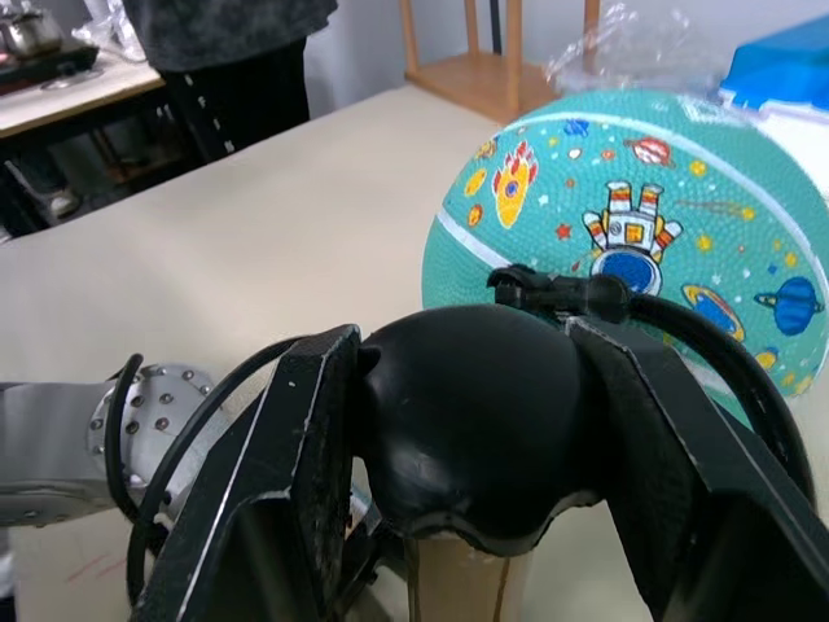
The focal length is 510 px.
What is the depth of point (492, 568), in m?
0.086
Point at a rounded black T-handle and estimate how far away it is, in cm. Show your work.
Location: (476, 443)
Opposite edges: (366, 466), (598, 458)
Size in pixels = sqrt((598 - 366)^2 + (466 - 458)^2) = 232 px
Physical size ≈ 3.5 cm
Distance = focal length * physical size / size in pixels = 510 * 3.5 / 232 = 7.7 cm
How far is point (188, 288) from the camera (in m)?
0.466
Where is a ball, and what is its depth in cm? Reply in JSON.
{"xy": [652, 188], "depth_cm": 17.4}
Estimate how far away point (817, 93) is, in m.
0.404
